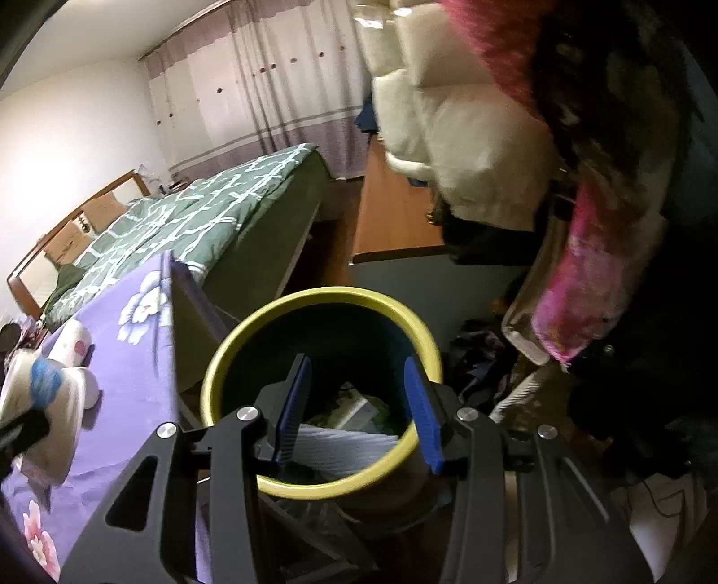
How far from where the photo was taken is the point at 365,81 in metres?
2.136

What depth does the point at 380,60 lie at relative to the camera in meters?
0.223

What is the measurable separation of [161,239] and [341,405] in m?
1.239

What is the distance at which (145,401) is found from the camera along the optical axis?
0.606 feet

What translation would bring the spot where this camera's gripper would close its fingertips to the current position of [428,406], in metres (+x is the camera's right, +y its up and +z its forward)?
(0.023, -0.001, -0.046)

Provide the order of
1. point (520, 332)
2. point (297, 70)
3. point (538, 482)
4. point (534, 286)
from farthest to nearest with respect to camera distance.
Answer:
1. point (297, 70)
2. point (520, 332)
3. point (534, 286)
4. point (538, 482)

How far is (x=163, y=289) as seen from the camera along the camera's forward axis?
1.034 ft

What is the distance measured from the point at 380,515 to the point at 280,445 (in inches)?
18.75

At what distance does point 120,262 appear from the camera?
1.039 meters

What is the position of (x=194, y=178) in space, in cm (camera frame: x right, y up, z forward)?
(-203.7, 145.3, 281.7)

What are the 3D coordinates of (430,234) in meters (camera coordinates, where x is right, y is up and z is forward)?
(0.174, 0.137, 0.617)

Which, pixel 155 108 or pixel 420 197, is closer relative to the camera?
pixel 420 197

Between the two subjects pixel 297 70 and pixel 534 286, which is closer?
pixel 534 286

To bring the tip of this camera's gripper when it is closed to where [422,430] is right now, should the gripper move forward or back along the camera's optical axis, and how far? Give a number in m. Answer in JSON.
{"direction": "back", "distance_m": 0.050}

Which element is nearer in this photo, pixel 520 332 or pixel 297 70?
pixel 520 332

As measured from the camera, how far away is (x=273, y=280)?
113.7 cm

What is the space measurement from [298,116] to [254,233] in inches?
83.55

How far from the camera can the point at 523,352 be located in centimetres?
26.1

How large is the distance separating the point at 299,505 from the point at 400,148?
0.940 m

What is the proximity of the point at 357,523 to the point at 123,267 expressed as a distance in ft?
4.469

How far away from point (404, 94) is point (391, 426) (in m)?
0.435

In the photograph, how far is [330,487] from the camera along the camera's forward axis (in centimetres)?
16.2

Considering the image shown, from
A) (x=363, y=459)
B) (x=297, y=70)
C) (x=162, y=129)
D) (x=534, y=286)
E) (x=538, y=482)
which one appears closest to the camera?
(x=538, y=482)

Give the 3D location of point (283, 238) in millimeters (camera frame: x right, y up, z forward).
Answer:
(-343, 262, 1258)

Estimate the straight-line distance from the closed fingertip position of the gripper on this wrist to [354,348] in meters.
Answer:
0.234

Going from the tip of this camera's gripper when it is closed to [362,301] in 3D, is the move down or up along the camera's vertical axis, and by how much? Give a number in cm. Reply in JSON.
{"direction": "up", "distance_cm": 2.7}

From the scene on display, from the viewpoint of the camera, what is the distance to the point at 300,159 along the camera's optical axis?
164.4 cm
